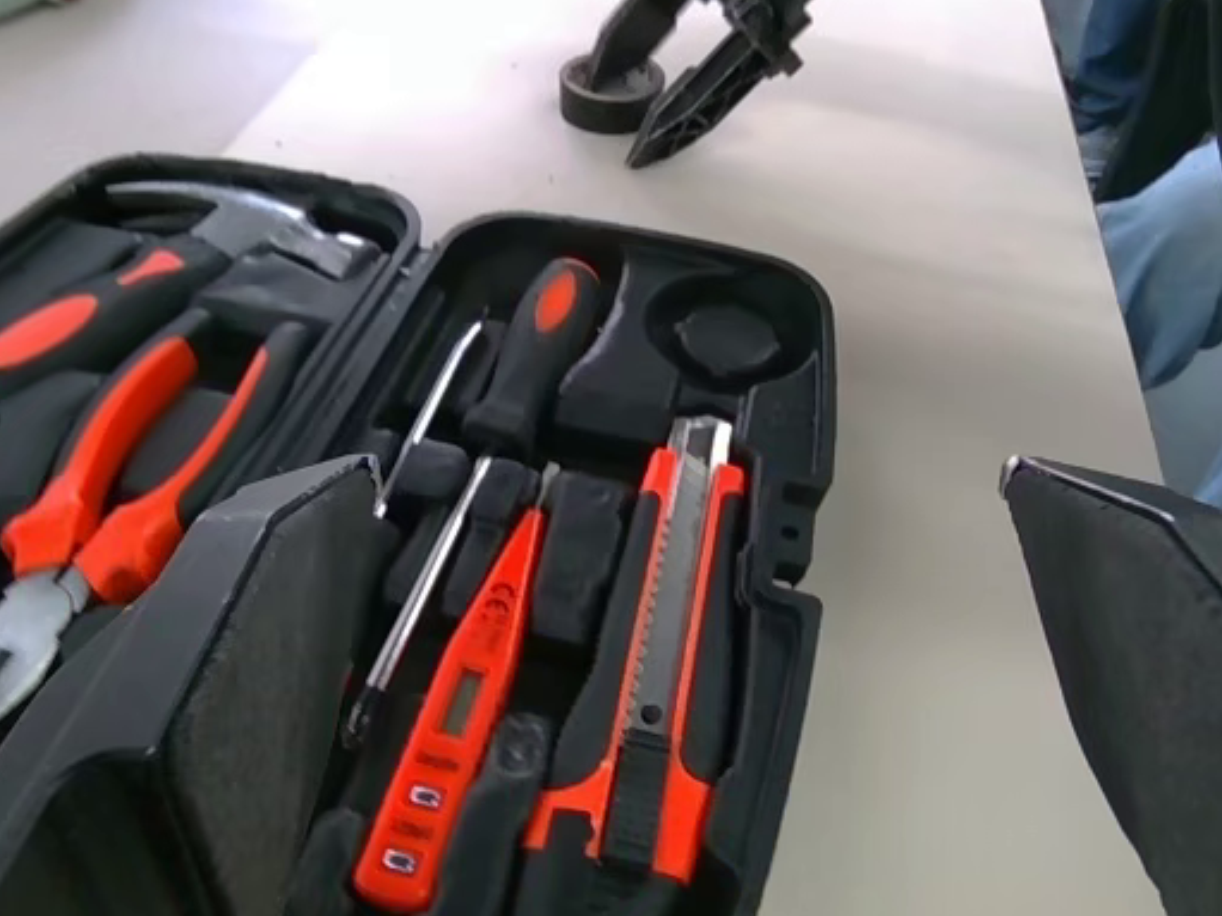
The thin orange tester located at (453, 704): how wide? No need to be exact. Spell it out.

two centimetres

Looking at this photo, is the knife located at (654, 678) or the screwdriver located at (529, 352) farther from where the picture was taken?

the screwdriver

Does the thin orange tester located at (453, 704) or the hammer located at (214, 226) sit farther from the camera?

the hammer

